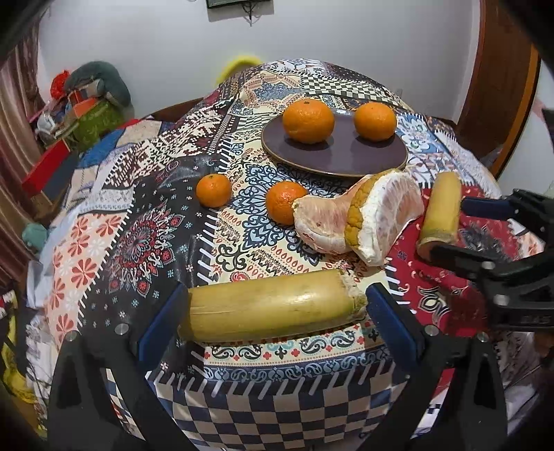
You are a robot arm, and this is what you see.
1. Tell me which of the spot at x=103, y=190 and the spot at x=343, y=73 sits nearer to the lens.
spot at x=103, y=190
2. Can you tell if the spot at x=133, y=329 is more than 0.03 m away from the camera? True or false?
True.
3. So how much further back is the spot at x=204, y=283 than the spot at x=153, y=314, then (metres)? Digits only.
0.073
4. please estimate depth for the spot at x=277, y=201
Report lengths in metres. Digits only.
0.166
5. what depth is the spot at x=335, y=76 at
Report lengths in metres. Digits only.
0.517
